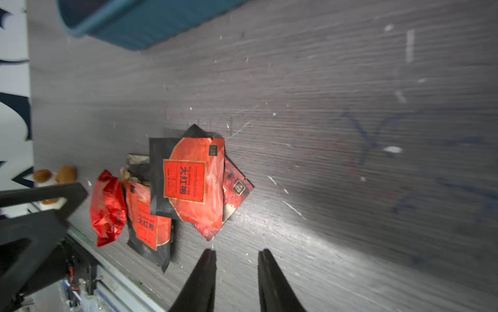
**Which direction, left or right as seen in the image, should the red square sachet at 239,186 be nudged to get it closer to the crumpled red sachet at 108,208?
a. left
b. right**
a

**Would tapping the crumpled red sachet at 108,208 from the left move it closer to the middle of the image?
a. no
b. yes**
b

